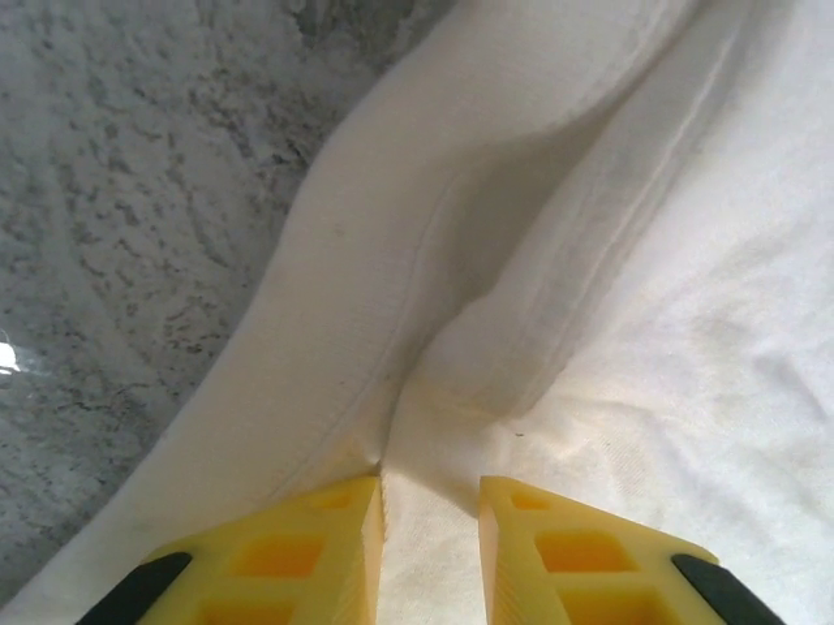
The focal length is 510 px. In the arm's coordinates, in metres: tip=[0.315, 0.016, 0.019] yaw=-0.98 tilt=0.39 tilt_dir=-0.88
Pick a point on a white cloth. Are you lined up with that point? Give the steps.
White cloth: pixel (557, 246)
Going straight down, the gripper lands at: (424, 494)
Offset right in the picture ≈ 0.026 m
Offset up in the picture ≈ 0.044 m
Picture right, in the arm's axes = (cos(yaw), sin(yaw)) = (cos(-0.98), sin(-0.98)) = (0.557, -0.830)
Picture up, in the arm's axes = (-sin(yaw), cos(yaw)) = (0.830, 0.557)
Move = offset right · picture right + offset up · picture up = 0.026 · (0.557, -0.830) + 0.044 · (0.830, 0.557) = (0.051, 0.003) m
New position = tip + move = (0.315, 0.016) + (0.051, 0.003) = (0.366, 0.019) m
Length of the move = √(0.051² + 0.003²) = 0.051 m
Lined up (within 0.02 m)? 0.051 ≥ 0.02, so no
